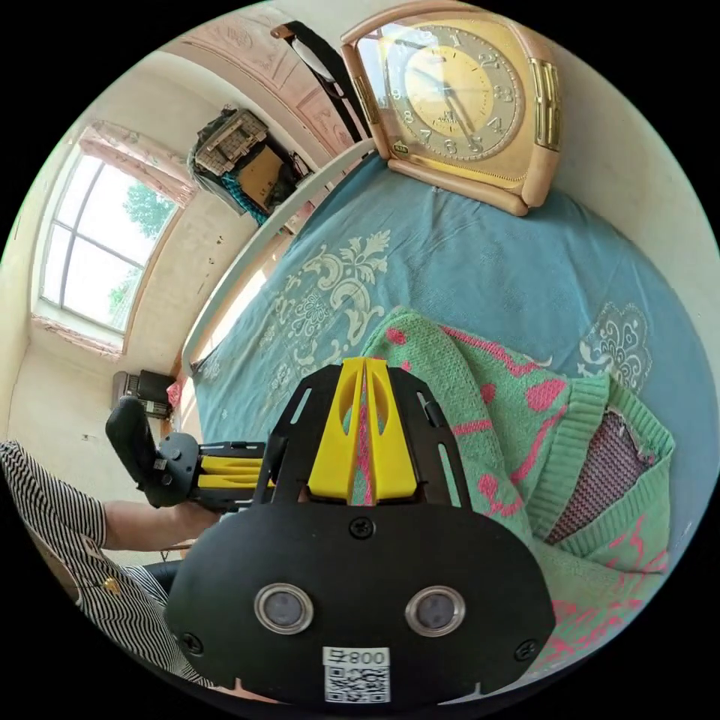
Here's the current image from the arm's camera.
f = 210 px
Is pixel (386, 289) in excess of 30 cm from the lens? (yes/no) Yes
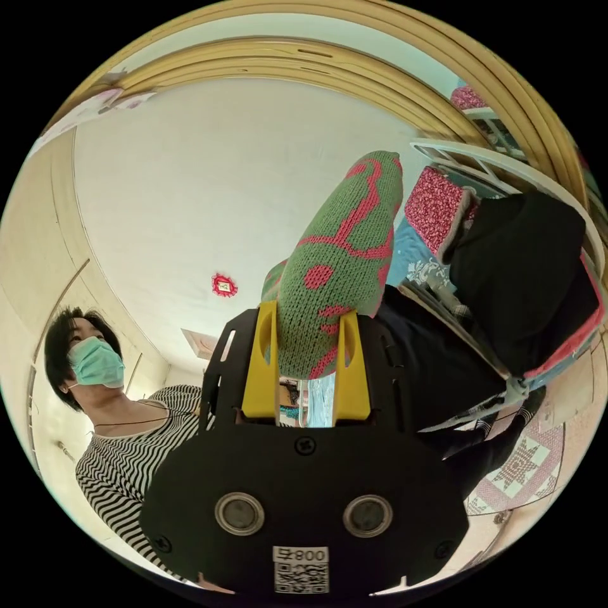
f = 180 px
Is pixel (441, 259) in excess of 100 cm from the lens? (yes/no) No
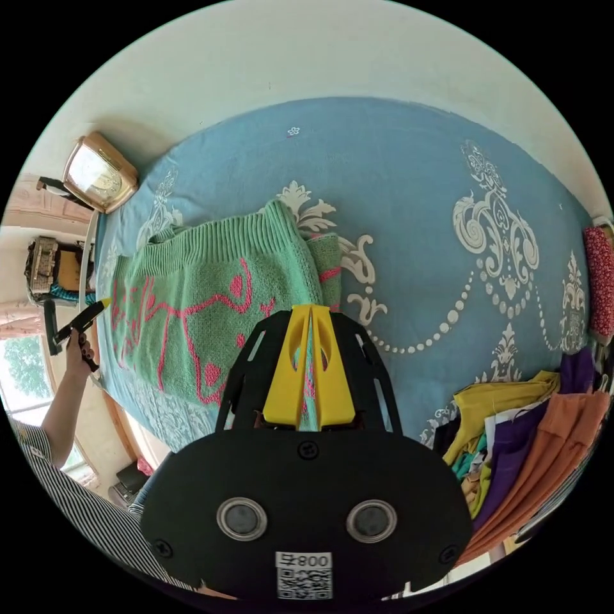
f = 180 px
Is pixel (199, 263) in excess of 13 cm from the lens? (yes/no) Yes
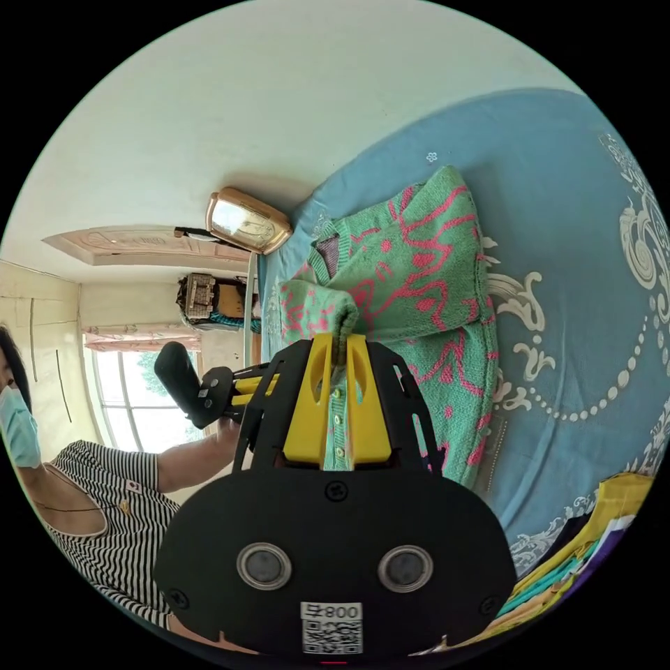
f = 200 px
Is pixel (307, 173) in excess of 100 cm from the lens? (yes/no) No
